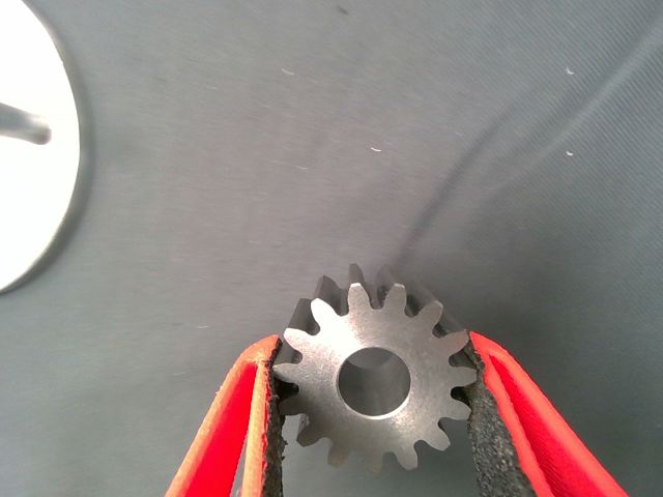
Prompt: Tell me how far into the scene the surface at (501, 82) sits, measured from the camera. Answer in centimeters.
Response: Approximately 12.6 centimeters.

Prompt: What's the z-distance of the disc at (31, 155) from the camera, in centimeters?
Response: Approximately 15.6 centimeters.

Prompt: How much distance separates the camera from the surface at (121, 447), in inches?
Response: Approximately 6.6 inches.

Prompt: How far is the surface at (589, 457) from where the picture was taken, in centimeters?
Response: Approximately 6.1 centimeters.

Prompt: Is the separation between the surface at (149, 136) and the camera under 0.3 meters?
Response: Yes.

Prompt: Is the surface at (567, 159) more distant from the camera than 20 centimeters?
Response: No.

